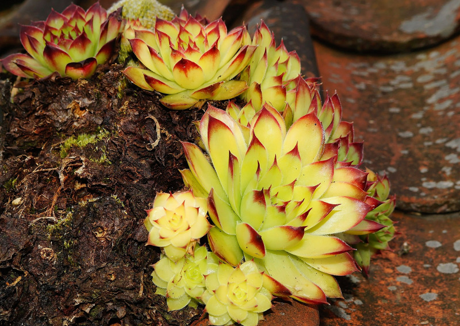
Operator: What is the distance between the camera and the offset pup rosette @ (190, 60)? Give it in cm. Round it.
Robot: 28
Operator: distance from camera to the succulent plant @ (278, 199)? Give it in cm. Round it.
Robot: 27
Operator: Camera distance of the spot at pixel (395, 144)? Give it in cm. Round it.
Robot: 42
Operator: Is the spot at pixel (179, 122) more distant from the camera than 20 centimeters?
Robot: yes
Operator: In this picture, how far from the camera is the spot at pixel (436, 205)? Give it in cm. Round it.
Robot: 37
